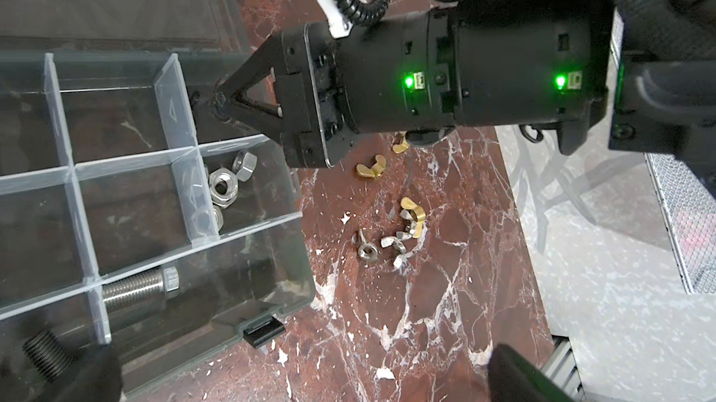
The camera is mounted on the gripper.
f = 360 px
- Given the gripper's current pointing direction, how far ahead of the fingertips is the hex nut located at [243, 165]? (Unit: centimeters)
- 20.9 cm.
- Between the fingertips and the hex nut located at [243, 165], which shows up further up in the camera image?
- The hex nut located at [243, 165].
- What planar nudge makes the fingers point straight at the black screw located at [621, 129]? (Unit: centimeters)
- 11.2 cm to the right and 3.9 cm up.
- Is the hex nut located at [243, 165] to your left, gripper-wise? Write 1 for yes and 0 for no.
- 1
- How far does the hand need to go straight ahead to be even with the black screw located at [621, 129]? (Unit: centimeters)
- 5.6 cm.
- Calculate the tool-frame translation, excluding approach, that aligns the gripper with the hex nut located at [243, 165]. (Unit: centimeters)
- 5.1 cm to the left and 5.2 cm down.
